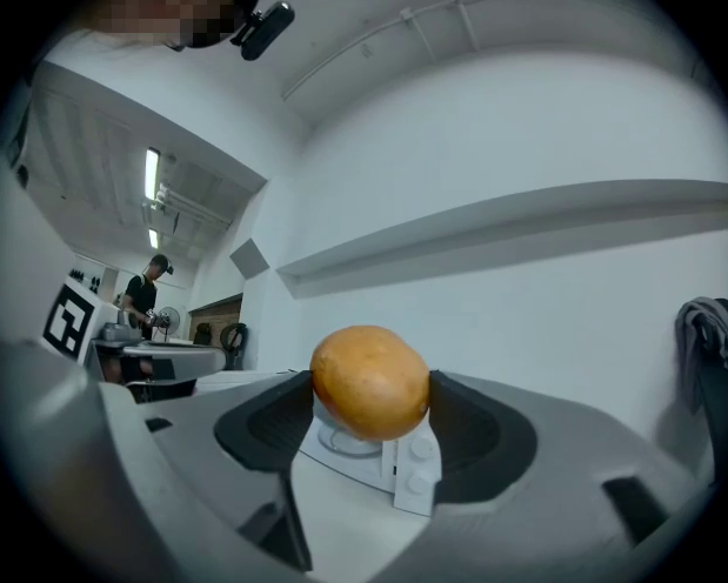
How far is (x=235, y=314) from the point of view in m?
1.716

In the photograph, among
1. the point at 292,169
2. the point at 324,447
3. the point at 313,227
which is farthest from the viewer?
the point at 292,169

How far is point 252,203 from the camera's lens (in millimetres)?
1123

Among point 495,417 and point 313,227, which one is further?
point 313,227

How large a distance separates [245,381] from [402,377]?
0.452 m

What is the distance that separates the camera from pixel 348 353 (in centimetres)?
8.9

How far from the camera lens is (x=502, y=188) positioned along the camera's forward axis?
1.261 ft

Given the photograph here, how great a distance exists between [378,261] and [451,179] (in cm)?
43.1

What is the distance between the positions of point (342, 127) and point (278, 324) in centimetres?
146.0

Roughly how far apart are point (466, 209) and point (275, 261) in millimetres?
989

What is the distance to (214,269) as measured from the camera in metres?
2.375

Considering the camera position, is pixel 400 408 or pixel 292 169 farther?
pixel 292 169

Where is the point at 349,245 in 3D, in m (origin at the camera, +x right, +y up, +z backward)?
(-0.058, 0.189, -0.707)

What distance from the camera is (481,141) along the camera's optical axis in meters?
0.439

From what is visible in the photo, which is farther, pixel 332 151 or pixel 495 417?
pixel 332 151

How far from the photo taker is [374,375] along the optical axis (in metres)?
0.079

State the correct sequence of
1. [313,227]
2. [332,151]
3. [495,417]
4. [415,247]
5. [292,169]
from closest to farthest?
[495,417] < [415,247] < [313,227] < [332,151] < [292,169]

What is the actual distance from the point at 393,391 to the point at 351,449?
48.3 cm

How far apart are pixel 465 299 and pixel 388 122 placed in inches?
39.48

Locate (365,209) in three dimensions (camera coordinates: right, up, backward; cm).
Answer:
(0.4, 32.5, -66.6)

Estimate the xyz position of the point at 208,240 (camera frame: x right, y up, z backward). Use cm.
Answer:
(-385.7, 124.3, -350.4)

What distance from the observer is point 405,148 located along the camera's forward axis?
0.627 meters

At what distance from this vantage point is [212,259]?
9.079 ft
